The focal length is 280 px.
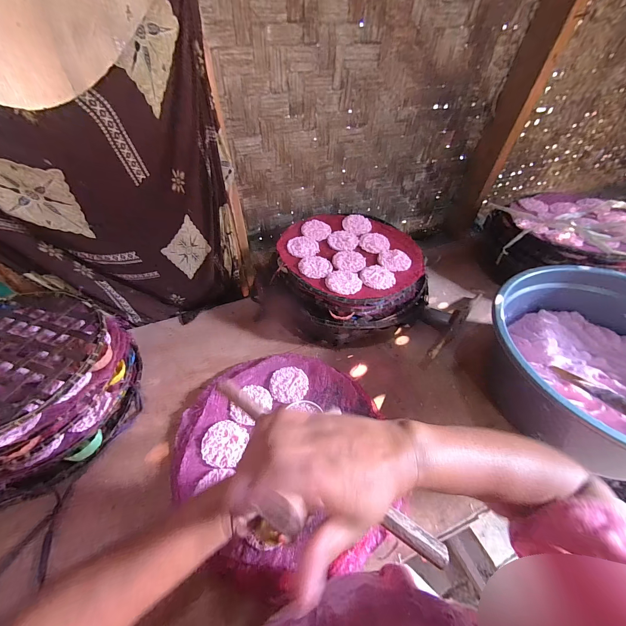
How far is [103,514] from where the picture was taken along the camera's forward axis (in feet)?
1.488

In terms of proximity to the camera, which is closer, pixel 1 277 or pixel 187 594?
pixel 187 594

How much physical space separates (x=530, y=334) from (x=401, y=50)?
725 mm

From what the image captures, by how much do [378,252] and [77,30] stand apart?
67.9 centimetres

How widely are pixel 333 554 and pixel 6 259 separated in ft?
2.479

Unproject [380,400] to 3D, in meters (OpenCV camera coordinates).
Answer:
(0.142, 0.185, 0.591)

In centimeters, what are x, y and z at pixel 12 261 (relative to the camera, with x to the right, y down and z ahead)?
(-58.4, -10.0, 54.5)

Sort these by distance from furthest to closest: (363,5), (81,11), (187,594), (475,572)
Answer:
1. (475,572)
2. (363,5)
3. (81,11)
4. (187,594)

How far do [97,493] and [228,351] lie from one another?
13.40 inches

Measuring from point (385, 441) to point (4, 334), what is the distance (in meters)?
0.738

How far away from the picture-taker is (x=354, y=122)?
75.0cm

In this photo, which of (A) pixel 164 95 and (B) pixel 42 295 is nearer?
(A) pixel 164 95

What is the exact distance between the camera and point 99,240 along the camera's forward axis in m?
0.570

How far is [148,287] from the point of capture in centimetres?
70.0

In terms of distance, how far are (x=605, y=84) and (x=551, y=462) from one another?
4.403 ft

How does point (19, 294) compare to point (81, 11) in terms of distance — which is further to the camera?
point (19, 294)

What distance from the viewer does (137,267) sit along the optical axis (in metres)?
0.648

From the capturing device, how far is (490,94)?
81.7 cm

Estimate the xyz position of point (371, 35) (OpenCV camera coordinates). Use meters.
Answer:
(0.129, -0.612, 0.619)

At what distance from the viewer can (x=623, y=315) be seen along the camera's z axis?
61.2cm

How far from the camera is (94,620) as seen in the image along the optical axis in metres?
0.220

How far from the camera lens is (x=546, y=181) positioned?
1.197 meters

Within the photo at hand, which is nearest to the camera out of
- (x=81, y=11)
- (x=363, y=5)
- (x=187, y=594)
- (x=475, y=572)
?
(x=187, y=594)
